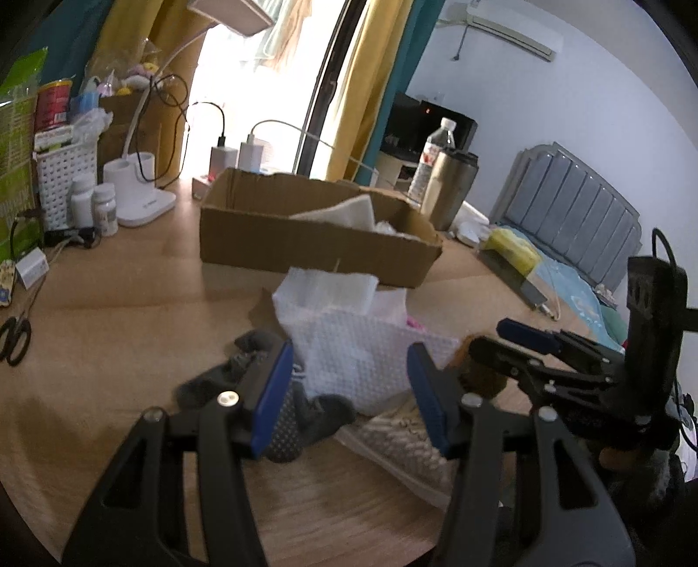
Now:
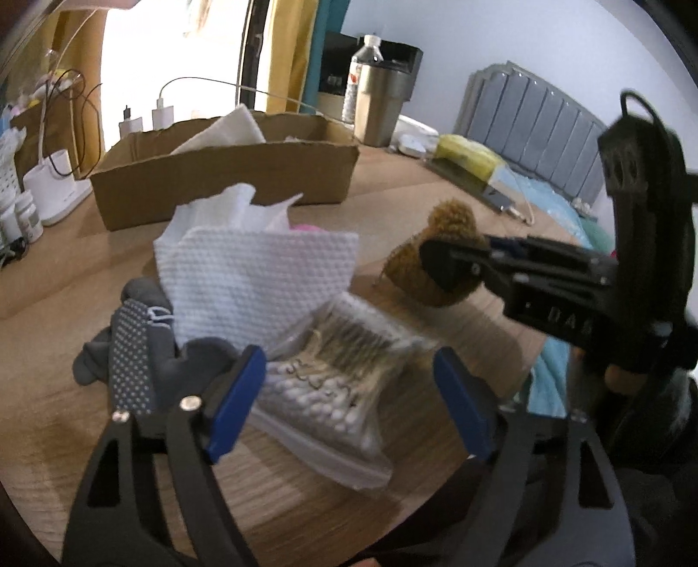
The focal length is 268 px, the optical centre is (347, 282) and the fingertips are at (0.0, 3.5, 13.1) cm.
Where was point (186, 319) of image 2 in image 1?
[317, 377]
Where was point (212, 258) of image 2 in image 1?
[346, 334]
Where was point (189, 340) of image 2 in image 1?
[318, 394]
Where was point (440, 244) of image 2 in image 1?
[490, 344]
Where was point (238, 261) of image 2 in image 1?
[367, 341]
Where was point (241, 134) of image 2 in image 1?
[359, 220]
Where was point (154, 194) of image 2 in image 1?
[263, 246]
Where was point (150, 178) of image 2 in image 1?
[266, 232]
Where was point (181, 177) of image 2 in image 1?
[297, 241]
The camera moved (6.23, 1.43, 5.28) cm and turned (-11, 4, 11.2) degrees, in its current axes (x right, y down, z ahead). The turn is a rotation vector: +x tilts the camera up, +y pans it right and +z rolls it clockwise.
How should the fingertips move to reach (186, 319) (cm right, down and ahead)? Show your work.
Match in image 1: (317, 377)
Lens distortion: too large to triangulate
Estimated depth ~ 12.3 cm
Right of the camera ~ -8.5 cm
Down from the camera ~ 2.0 cm
From the fingertips = (right, down, depth) - fingertips = (-8.5, 2.0, 12.3) - (0.0, 3.5, 13.1) = (-8.5, -1.5, -0.8) cm
Between the fingers? no
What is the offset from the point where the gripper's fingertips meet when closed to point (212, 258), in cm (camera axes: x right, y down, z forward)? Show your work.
Match in image 1: (346, 334)
Lens distortion: too large to triangulate
Estimated depth ~ 13.0 cm
Right of the camera ~ -7.2 cm
Down from the camera ~ -1.3 cm
From the fingertips = (right, down, depth) - fingertips = (-7.2, -1.3, 13.0) - (0.0, 3.5, 13.1) = (-7.2, -4.8, -0.1) cm
Between the fingers? no
